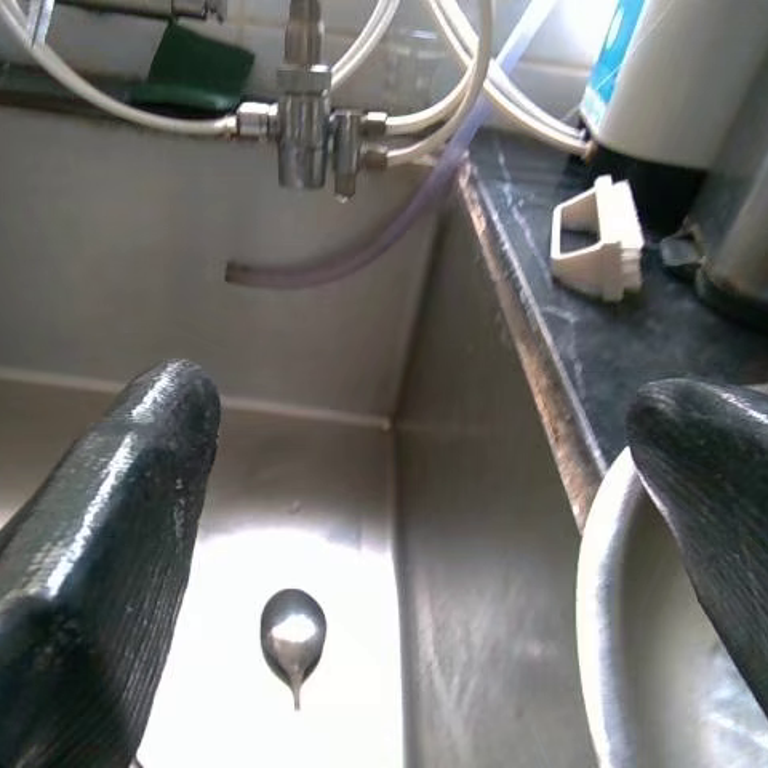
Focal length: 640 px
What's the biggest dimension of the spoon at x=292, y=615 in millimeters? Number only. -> 67
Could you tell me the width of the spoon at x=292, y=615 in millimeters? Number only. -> 35
